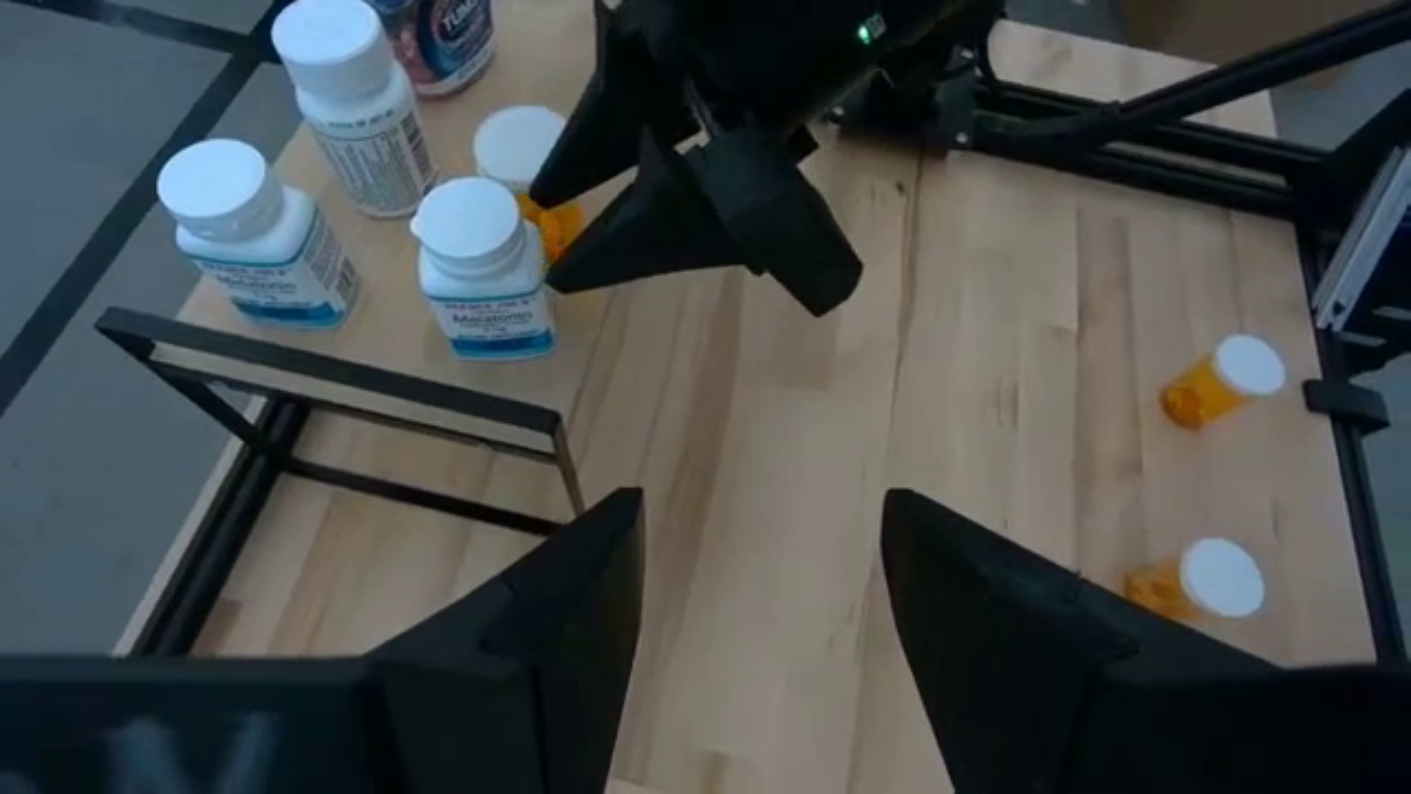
Prompt: Determine the physical width of the white round cap at pixel (x=1222, y=581). Answer in centimeters. Answer in a sentence.
Response: The real width of the white round cap at pixel (x=1222, y=581) is roughly 4.7 cm.

Prompt: Which of the white bottle at pixel (x=356, y=98) and the white round cap at pixel (x=1222, y=581) is at the greater distance from the camera? Answer in a sentence.
Response: Of the pair the white bottle at pixel (x=356, y=98) and the white round cap at pixel (x=1222, y=581), the one farther out is the white round cap.

